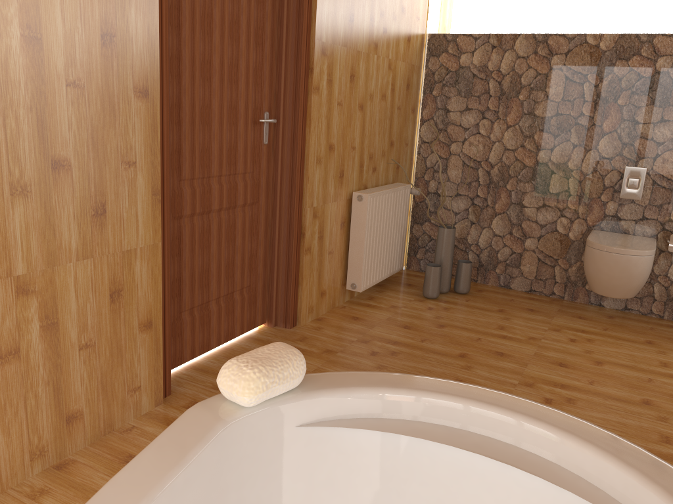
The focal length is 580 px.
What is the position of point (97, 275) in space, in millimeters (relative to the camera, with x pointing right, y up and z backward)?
(-785, -79, -1916)

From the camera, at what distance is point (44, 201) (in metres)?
1.70

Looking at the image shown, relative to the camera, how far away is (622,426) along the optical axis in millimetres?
2355

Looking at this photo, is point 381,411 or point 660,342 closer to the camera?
point 381,411

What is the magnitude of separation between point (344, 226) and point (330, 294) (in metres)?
0.42

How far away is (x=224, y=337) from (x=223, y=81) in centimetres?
121

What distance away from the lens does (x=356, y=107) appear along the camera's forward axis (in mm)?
3335

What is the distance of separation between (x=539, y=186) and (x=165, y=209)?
2634mm

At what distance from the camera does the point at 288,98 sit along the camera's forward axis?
2877 mm

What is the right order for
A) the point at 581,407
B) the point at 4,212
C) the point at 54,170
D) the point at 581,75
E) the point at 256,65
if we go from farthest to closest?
the point at 581,75
the point at 256,65
the point at 581,407
the point at 54,170
the point at 4,212

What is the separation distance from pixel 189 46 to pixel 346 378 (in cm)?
173

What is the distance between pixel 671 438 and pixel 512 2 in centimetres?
277

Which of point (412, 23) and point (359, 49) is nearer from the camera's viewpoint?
point (359, 49)

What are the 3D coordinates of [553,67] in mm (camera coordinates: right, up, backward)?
(1378, 1178, -3710)

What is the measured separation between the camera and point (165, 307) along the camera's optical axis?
7.41ft

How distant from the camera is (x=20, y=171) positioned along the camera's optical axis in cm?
162

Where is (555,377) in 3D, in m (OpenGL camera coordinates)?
(1.04, -0.59, -2.77)

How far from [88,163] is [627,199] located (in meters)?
3.18

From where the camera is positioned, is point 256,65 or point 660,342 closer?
point 256,65

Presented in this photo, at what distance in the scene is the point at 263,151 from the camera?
2.87m

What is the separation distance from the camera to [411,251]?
441cm

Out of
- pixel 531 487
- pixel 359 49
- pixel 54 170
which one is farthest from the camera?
pixel 359 49

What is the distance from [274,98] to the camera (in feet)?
9.44
